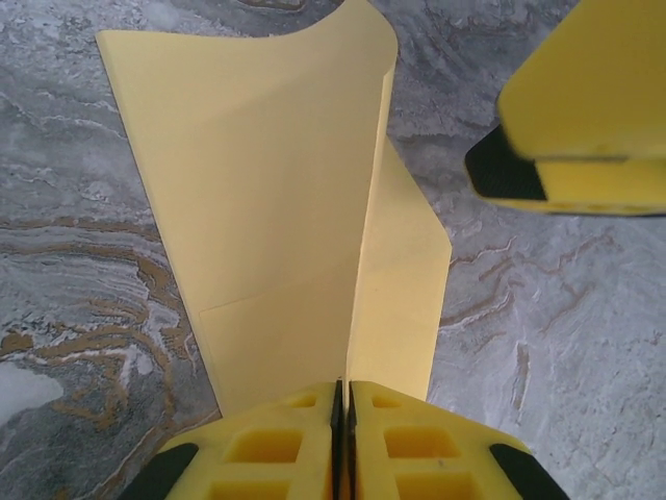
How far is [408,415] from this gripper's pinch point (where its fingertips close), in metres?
0.024

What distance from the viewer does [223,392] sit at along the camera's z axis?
10.1cm

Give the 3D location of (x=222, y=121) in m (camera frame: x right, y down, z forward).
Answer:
(-0.038, -0.042, 0.132)

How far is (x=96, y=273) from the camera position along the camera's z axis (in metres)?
0.099

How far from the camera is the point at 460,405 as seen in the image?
5.01 inches

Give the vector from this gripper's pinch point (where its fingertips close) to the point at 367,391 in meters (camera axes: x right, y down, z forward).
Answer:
(0.005, -0.007, -0.010)

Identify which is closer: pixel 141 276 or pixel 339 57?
pixel 141 276

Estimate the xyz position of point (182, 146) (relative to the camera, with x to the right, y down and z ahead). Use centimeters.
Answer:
(-4.7, -3.1, 12.3)

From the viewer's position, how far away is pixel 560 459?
0.135 metres

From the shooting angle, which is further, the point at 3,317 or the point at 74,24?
the point at 74,24

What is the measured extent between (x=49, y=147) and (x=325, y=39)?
114 millimetres

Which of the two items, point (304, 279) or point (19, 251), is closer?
point (19, 251)

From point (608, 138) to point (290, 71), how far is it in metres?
0.116

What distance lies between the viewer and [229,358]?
104mm

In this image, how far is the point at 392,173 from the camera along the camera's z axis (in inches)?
6.13

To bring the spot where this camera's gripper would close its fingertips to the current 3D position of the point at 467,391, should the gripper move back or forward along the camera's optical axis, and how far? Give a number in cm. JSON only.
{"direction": "forward", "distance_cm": 3.8}

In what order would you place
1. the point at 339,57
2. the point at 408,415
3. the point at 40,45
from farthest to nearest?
the point at 339,57 > the point at 40,45 > the point at 408,415

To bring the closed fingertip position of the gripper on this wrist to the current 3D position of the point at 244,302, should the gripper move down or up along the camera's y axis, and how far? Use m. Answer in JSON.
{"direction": "up", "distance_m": 0.021}

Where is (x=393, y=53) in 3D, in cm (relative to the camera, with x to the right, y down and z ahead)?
(2.6, -9.0, 18.7)

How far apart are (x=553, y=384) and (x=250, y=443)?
12.2cm

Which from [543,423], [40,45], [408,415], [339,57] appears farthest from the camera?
[339,57]

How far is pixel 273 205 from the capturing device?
0.417 ft

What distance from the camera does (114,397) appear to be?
9.1cm

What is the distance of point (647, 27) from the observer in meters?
0.065

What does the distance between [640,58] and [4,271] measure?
0.435ft

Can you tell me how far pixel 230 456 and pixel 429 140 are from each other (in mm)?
147

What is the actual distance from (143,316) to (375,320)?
0.214ft
